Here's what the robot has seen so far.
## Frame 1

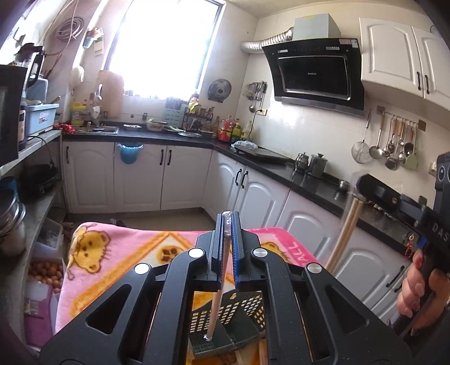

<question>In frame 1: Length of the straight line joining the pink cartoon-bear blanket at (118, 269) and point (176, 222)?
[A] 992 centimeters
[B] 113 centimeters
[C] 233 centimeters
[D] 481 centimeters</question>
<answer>[B]</answer>
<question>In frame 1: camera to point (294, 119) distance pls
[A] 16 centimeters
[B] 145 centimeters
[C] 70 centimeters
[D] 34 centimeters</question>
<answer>[B]</answer>
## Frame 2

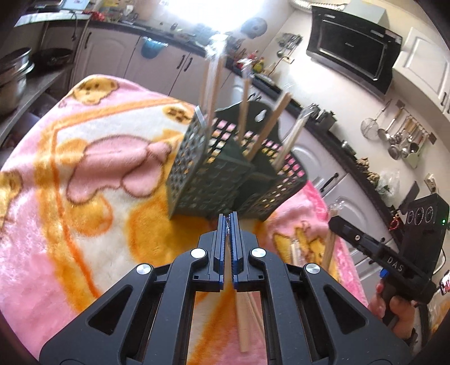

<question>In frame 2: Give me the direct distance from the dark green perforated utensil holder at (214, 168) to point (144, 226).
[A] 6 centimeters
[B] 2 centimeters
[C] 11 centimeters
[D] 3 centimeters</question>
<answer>[C]</answer>
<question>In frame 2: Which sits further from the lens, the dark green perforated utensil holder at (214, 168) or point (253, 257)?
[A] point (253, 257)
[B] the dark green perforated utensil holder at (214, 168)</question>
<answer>[B]</answer>
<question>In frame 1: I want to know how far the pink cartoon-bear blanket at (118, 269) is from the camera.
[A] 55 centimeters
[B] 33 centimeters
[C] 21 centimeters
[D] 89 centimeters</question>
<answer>[B]</answer>
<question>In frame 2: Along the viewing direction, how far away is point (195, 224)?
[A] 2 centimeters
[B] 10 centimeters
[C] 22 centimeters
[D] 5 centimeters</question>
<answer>[C]</answer>
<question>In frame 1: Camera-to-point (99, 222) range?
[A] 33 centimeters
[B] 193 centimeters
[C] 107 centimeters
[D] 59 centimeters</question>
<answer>[C]</answer>
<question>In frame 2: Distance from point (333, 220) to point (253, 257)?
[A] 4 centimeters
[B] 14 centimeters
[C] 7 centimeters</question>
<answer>[B]</answer>
